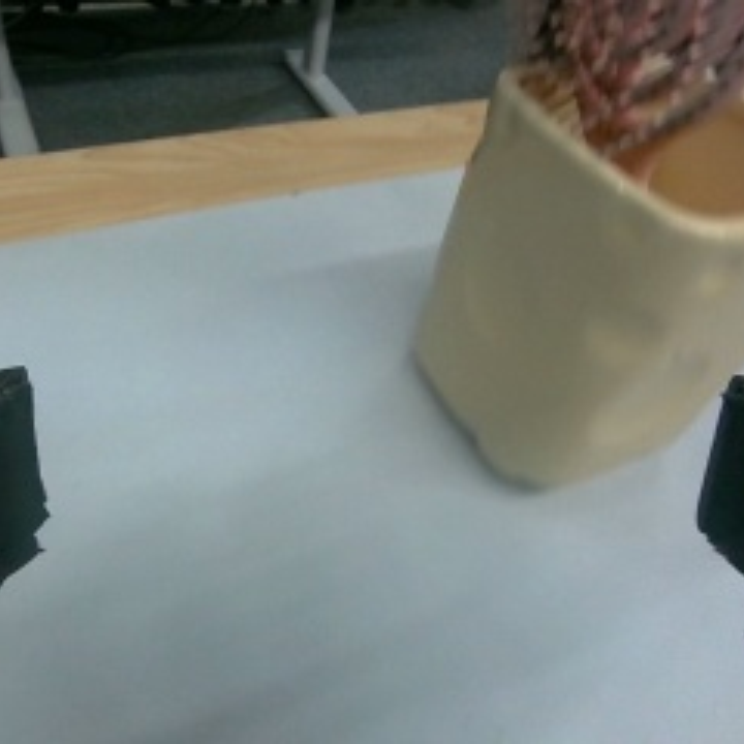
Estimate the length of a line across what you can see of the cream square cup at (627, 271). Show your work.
True size ≈ 10.0 cm
Endpoints: (482, 144), (738, 368)
Apparent size = √((738 - 482)² + (368 - 144)²) = 340 px
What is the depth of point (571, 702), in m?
0.182
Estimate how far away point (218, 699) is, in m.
0.171
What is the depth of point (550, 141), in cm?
16.5
